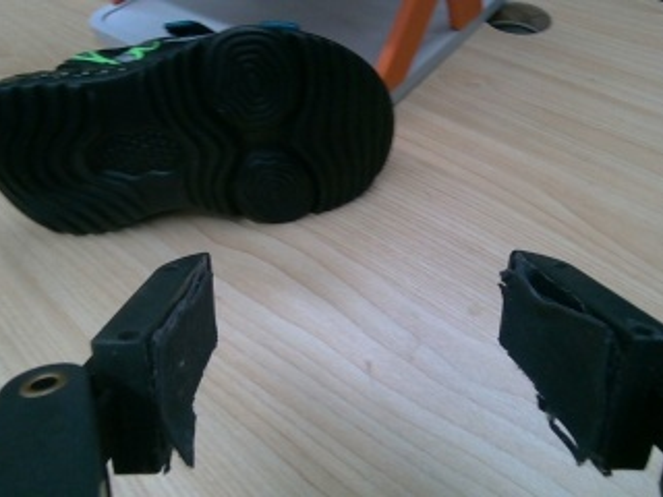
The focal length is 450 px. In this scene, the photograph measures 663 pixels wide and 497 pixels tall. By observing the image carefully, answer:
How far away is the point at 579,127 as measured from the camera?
0.267 m

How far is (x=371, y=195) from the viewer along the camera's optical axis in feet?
0.778

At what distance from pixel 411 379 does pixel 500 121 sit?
17.2cm

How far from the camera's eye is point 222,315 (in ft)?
0.644

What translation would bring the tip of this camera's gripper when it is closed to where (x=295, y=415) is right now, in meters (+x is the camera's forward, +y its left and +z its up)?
(0.058, 0.020, -0.057)

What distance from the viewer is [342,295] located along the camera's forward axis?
0.662ft

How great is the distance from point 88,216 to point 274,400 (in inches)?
4.97

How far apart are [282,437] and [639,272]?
17.4cm

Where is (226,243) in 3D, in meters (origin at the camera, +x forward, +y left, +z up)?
(0.219, 0.051, 0.002)

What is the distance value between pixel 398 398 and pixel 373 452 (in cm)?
2.2

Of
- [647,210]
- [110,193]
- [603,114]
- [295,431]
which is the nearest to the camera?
[295,431]

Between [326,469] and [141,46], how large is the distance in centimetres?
19.8

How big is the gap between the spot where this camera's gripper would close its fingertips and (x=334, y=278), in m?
0.095

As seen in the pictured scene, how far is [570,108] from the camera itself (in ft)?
0.911

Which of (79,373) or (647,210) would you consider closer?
(79,373)

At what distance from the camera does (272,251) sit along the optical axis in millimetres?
216

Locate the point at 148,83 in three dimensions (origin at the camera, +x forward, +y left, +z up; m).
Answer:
(0.174, 0.072, 0.065)

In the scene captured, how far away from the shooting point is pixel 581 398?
77mm

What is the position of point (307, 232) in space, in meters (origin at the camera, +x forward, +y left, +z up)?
(0.223, 0.012, 0.008)

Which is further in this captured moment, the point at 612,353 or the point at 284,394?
the point at 284,394

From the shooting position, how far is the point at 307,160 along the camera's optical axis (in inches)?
8.10

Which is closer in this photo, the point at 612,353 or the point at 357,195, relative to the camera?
the point at 612,353

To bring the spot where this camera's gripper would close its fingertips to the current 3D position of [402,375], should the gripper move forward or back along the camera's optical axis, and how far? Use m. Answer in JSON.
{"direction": "forward", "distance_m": 0.067}

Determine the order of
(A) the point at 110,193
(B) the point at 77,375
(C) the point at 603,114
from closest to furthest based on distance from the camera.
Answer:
(B) the point at 77,375, (A) the point at 110,193, (C) the point at 603,114

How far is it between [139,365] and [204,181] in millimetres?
148

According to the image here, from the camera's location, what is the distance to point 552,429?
0.167 metres

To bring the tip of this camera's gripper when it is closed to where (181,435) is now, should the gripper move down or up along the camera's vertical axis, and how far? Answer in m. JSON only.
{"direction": "down", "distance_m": 0.025}
